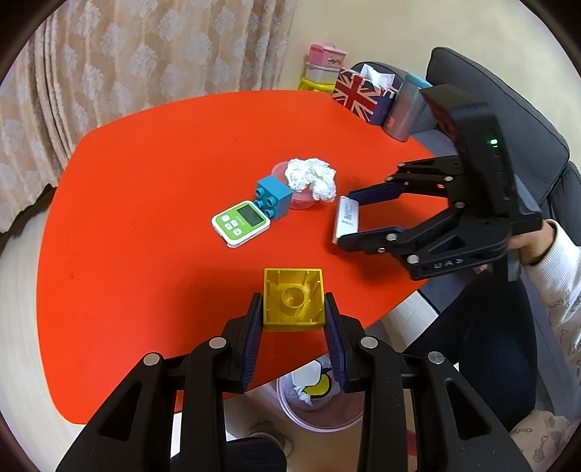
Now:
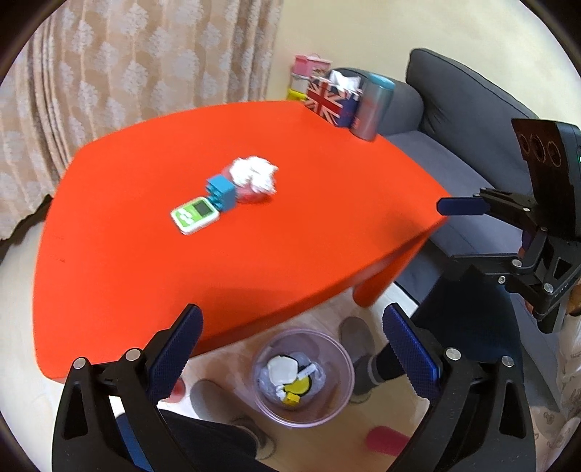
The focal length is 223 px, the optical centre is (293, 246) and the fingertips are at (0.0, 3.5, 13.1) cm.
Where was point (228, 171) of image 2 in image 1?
[282, 173]
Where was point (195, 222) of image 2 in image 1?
[243, 232]
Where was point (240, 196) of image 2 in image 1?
[293, 201]
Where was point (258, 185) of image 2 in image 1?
[319, 192]
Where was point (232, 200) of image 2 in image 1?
[286, 207]
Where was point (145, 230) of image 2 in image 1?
[177, 239]
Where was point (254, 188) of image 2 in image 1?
[314, 195]
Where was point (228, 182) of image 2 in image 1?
[283, 186]
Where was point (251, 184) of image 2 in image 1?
[312, 191]
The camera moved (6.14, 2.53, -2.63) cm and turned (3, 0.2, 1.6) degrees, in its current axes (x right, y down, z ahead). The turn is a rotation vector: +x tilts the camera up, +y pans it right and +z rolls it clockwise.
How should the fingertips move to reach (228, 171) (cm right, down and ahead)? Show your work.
Match in image 1: (282, 173)
Lens distortion: too large to triangulate
Depth ≈ 25.5 cm
Right of the camera ≈ -8.0 cm
Down from the camera ≈ -9.2 cm
Offset = (right, down, depth) - fingertips = (-8.0, -9.2, 25.5) - (0.0, 3.5, 13.1) = (-8.0, -12.7, 12.4) cm
Is that point where the fingertips would close? no
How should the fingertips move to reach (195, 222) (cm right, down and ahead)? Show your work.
Match in image 1: (243, 232)
Lens distortion: too large to triangulate
Depth ≈ 22.6 cm
Right of the camera ≈ -10.7 cm
Down from the camera ≈ -2.6 cm
Offset = (right, down, depth) - fingertips = (-10.7, -2.6, 22.6) - (0.0, 3.5, 13.1) = (-10.7, -6.1, 9.5) cm
Is that point where the fingertips would close? no
